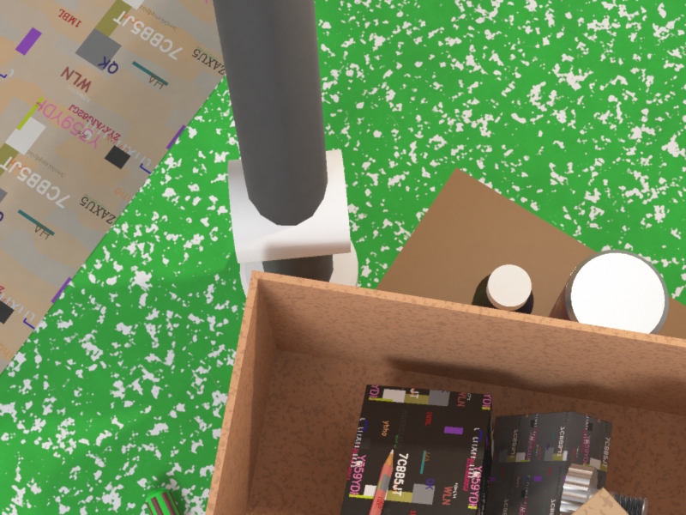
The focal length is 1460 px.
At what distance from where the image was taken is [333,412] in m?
1.125

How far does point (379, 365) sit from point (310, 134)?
31.4cm

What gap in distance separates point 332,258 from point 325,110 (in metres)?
0.163

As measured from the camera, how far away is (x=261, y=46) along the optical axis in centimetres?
76.5

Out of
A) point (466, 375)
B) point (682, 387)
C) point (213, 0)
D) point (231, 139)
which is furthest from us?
point (231, 139)

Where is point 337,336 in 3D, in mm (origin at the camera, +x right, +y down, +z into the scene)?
(-4, 58, 1057)

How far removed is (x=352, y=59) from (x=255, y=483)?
0.357 meters

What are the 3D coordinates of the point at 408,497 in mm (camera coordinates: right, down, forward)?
(45, 164, 995)

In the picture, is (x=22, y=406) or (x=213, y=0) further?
(x=22, y=406)

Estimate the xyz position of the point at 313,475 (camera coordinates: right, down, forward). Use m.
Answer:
(-0.023, 0.166, 1.112)

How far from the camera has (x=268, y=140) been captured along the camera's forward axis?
0.850m

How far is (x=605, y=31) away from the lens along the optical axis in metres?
1.212

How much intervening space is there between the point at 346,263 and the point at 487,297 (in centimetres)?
14.0

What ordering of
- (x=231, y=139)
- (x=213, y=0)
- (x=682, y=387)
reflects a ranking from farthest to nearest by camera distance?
1. (x=231, y=139)
2. (x=682, y=387)
3. (x=213, y=0)

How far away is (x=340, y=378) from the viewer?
3.713 feet

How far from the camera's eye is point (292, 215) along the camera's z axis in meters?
0.934

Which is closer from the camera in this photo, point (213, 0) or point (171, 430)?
point (213, 0)

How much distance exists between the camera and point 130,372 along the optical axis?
113.9cm

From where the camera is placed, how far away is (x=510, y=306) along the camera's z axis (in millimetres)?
1009

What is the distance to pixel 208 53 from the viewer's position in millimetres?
1910

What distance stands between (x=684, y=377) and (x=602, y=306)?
0.258ft

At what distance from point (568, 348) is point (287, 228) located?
203mm
